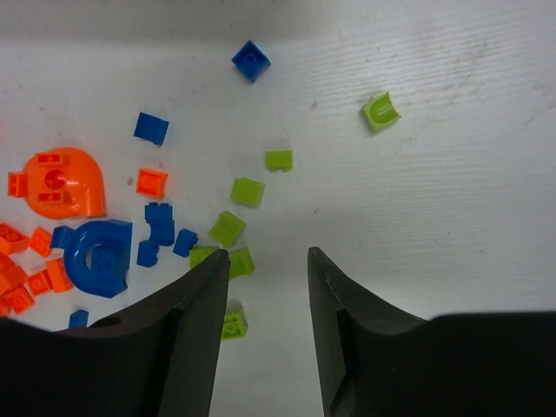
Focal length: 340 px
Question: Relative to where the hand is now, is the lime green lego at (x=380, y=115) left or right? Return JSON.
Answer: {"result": "right"}

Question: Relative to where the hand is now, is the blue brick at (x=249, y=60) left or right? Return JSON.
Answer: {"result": "left"}

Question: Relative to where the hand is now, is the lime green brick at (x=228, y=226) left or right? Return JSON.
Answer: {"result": "left"}

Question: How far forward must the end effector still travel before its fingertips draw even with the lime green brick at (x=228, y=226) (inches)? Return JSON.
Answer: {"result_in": 1.9}

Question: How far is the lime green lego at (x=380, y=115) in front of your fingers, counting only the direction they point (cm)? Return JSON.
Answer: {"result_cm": 8.2}

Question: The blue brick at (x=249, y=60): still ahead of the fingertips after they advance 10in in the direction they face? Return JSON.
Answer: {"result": false}

